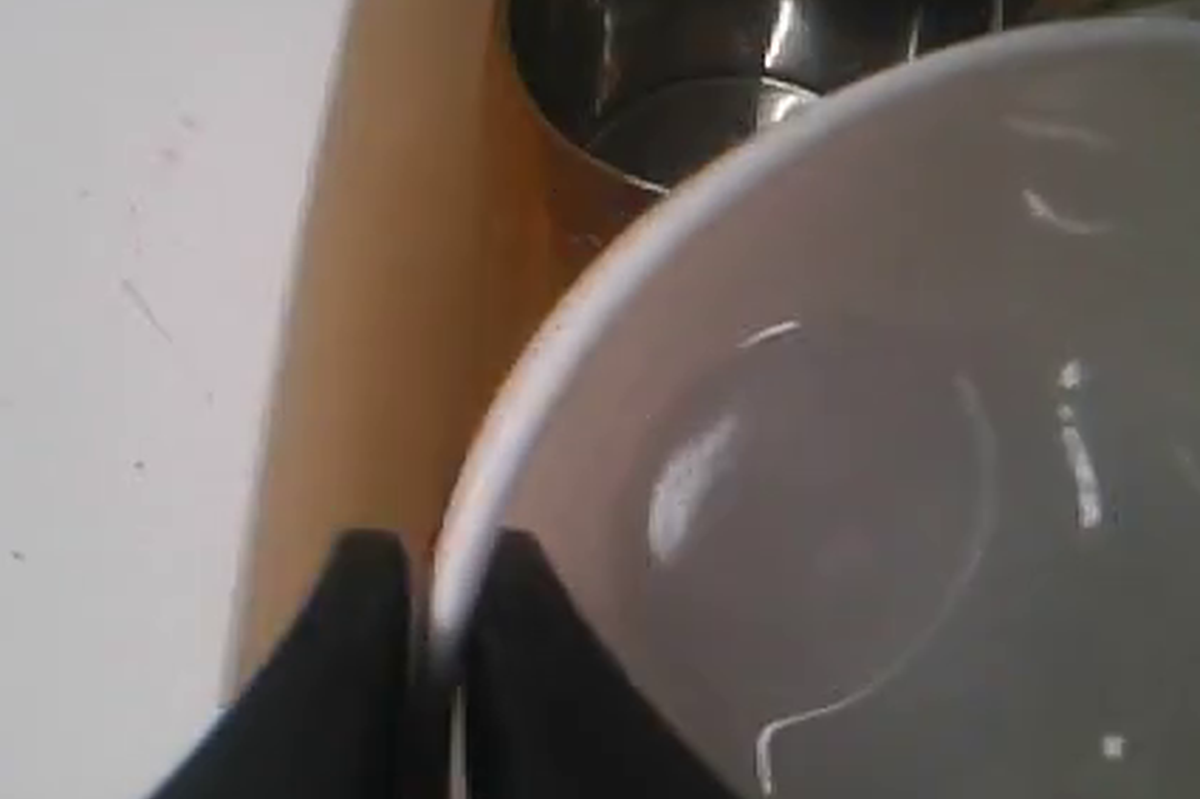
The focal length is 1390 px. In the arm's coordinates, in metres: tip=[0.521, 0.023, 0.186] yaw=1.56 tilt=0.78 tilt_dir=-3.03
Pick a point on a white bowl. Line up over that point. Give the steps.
White bowl: pixel (913, 450)
Going straight down, the gripper lands at: (435, 632)
Offset right in the picture: about 0.049 m
Offset up in the picture: about 0.024 m
Picture right, in the arm's axes = (cos(yaw), sin(yaw)) = (cos(1.56), sin(1.56)) = (0.011, 1.000)
Picture up, in the arm's axes = (-sin(yaw), cos(yaw)) = (-1.000, 0.011)
Move = offset right * picture right + offset up * picture up = 0.049 * (0.011, 1.000) + 0.024 * (-1.000, 0.011) = (-0.023, 0.049) m
Goal = tip + move = (0.521, 0.023) + (-0.023, 0.049) = (0.498, 0.072) m
Length of the move = sqrt((-0.023)^2 + 0.049^2) = 0.054 m
Lined up before moving (within 0.02 m)? 0.054 >= 0.02, so no
